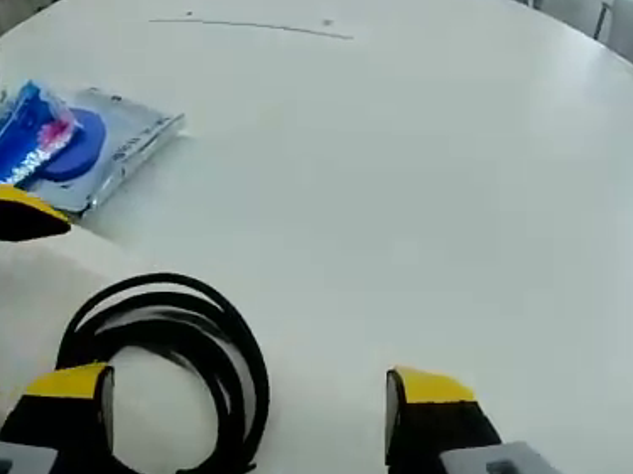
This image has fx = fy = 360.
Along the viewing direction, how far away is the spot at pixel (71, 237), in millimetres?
187 millimetres
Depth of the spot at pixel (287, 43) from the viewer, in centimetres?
35.4 centimetres
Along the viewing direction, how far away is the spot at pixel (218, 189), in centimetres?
21.9 centimetres
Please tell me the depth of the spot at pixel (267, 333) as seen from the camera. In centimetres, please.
16.8 centimetres
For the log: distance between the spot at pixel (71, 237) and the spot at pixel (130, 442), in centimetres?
13.4 centimetres
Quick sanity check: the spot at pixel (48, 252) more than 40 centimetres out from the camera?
no
